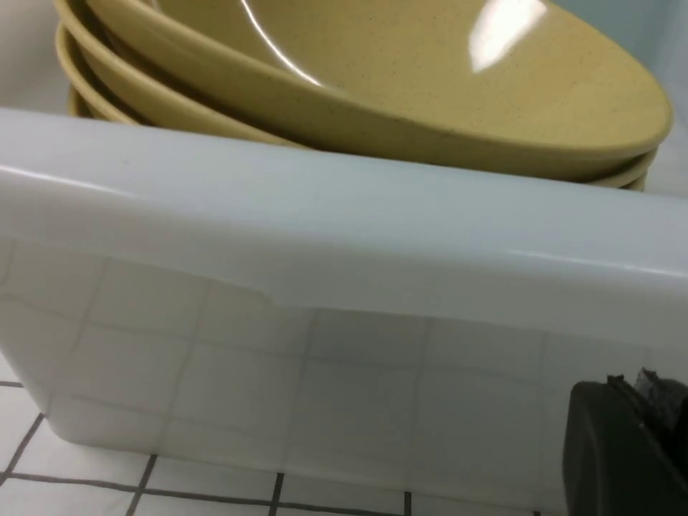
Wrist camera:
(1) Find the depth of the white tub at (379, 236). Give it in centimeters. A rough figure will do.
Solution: ~11 cm
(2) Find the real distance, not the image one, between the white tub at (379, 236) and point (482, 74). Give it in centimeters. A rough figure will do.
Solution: ~21 cm
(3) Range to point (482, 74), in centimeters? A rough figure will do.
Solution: ~30 cm
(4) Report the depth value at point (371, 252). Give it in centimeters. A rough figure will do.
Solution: ~11 cm
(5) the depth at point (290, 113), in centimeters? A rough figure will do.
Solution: ~15 cm
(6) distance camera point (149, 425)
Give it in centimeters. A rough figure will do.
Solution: ~21 cm
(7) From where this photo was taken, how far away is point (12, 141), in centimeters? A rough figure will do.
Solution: ~13 cm
